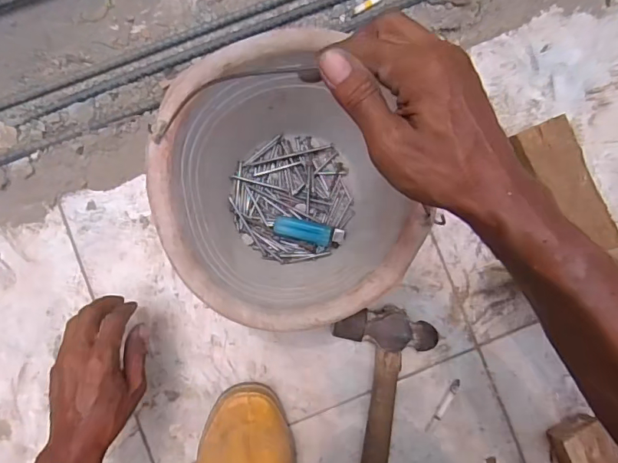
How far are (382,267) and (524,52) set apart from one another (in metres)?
0.381

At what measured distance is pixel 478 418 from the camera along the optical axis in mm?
557

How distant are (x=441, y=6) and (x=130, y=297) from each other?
0.520 meters

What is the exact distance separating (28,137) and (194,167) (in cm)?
24.6

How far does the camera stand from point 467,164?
233 mm

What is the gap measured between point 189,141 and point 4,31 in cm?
33.5

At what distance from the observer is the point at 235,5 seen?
1.907 feet

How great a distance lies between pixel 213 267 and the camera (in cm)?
42.9

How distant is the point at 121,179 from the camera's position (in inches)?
22.21

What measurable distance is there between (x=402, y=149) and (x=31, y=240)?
495mm

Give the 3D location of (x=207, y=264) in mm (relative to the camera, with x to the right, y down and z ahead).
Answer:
(-91, 30, 423)

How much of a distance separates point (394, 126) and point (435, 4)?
0.442 m

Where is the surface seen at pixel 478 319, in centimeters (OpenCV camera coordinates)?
(20.3, 10.5, 56.9)

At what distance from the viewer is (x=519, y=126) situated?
1.937 ft

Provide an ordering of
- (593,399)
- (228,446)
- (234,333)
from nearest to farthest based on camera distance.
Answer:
(593,399) < (228,446) < (234,333)

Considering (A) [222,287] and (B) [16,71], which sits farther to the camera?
(B) [16,71]

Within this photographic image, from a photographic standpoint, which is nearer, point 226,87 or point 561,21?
point 226,87

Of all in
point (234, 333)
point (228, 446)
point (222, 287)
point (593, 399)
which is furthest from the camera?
point (234, 333)

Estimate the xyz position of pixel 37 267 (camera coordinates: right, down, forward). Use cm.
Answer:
(-31.7, 4.2, 55.5)

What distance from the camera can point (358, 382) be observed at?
0.561 metres

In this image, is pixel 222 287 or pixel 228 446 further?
pixel 228 446

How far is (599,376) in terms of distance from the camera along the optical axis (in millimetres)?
255

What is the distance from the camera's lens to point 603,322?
23.4cm
